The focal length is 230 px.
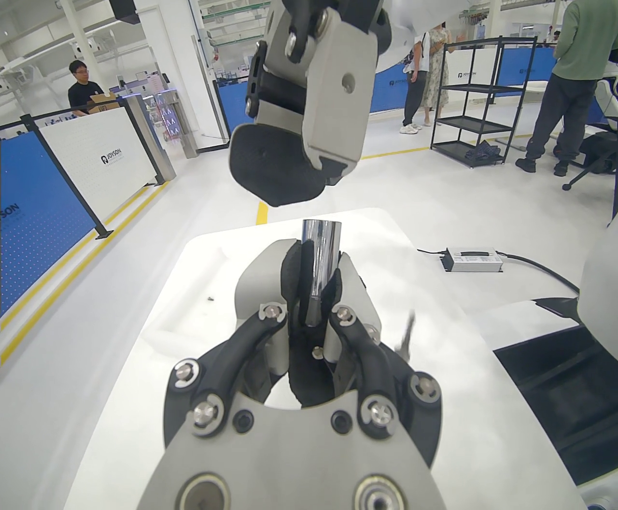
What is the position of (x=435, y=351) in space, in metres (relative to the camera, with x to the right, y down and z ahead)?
(0.207, 0.137, 0.335)

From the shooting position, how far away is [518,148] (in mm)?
2449

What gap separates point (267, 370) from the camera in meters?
0.086

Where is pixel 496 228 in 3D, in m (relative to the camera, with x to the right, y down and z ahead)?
(1.351, -0.208, 1.499)

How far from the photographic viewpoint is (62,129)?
1.965m

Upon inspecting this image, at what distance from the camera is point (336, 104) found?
8.7 centimetres

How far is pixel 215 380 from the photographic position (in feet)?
0.215

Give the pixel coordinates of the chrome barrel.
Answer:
(320, 261)

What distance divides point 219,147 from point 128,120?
6.470ft

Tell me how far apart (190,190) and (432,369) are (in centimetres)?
337.3

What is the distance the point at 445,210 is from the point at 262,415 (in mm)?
2109

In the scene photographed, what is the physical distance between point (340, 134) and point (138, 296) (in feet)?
5.903

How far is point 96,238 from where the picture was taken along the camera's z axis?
2.315 metres

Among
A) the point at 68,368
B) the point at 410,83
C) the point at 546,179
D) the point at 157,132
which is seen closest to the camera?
the point at 68,368

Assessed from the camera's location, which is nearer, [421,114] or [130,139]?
[130,139]

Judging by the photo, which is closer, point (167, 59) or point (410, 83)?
point (410, 83)

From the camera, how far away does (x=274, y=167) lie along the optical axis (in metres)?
0.110

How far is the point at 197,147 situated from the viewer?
186.03 inches
